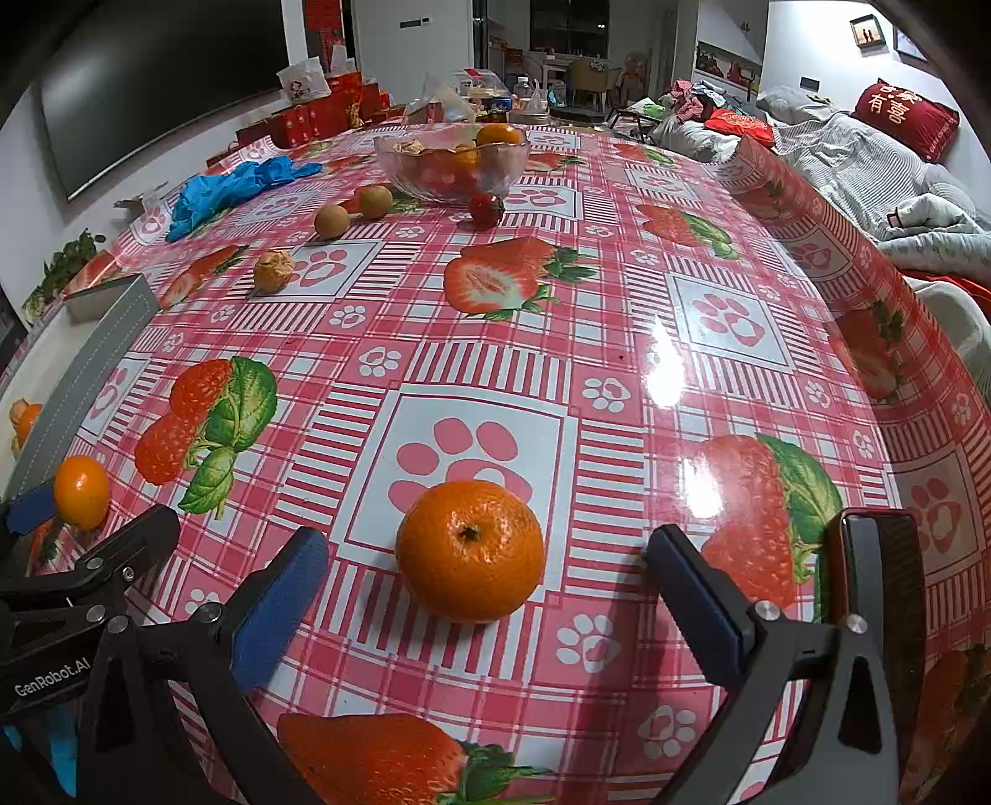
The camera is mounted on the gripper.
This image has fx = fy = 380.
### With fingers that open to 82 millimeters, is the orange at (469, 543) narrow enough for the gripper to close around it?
Yes.

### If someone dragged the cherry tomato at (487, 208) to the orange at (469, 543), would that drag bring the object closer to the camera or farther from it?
Closer.

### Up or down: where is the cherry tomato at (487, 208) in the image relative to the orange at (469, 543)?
Up.

